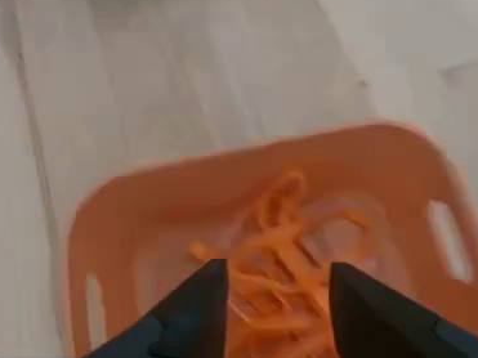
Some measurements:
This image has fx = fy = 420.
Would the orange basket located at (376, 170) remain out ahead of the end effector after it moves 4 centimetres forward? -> yes
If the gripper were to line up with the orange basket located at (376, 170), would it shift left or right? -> The orange basket located at (376, 170)? right.
